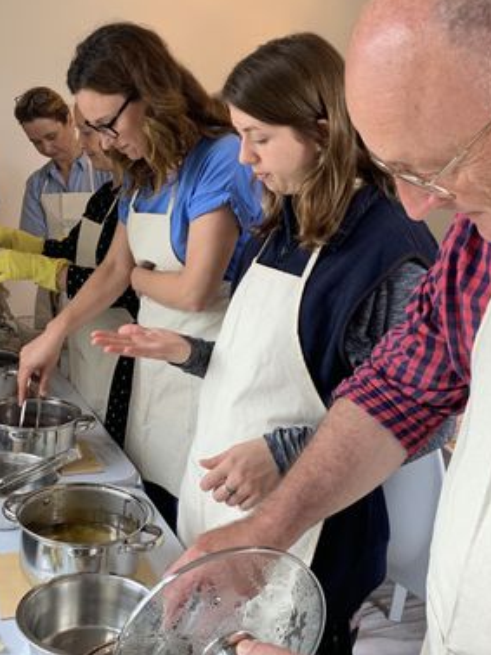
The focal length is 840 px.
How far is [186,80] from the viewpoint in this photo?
1.73 metres

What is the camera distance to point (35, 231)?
10.9ft

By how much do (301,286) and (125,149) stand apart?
59 cm

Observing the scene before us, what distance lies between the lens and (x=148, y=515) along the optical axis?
124 cm

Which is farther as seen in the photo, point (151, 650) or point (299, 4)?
point (299, 4)

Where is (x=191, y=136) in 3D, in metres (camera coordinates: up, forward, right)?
(0.40, 1.72, -0.11)

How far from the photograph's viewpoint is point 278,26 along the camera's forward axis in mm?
4528

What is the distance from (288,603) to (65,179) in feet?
8.87

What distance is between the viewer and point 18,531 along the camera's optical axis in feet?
4.11

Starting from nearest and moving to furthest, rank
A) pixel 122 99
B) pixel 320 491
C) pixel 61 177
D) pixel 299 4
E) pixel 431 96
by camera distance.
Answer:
pixel 431 96 < pixel 320 491 < pixel 122 99 < pixel 61 177 < pixel 299 4

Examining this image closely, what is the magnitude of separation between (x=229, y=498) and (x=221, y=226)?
654mm

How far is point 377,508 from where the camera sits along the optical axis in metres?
1.38

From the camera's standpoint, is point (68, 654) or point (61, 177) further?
point (61, 177)

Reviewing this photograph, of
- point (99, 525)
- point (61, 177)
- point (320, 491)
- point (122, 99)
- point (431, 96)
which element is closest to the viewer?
point (431, 96)

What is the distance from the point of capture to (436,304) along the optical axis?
3.31 ft

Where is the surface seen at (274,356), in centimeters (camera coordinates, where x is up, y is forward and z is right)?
(-5, 136, 5)

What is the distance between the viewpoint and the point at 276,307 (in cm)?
137

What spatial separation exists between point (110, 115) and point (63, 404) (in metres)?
0.59

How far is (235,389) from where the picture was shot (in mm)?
1421

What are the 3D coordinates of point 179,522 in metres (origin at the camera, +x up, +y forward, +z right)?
(-0.36, 1.58, -0.12)

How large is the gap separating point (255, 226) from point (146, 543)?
70 cm

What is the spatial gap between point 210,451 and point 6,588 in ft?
1.53

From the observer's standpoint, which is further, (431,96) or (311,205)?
(311,205)
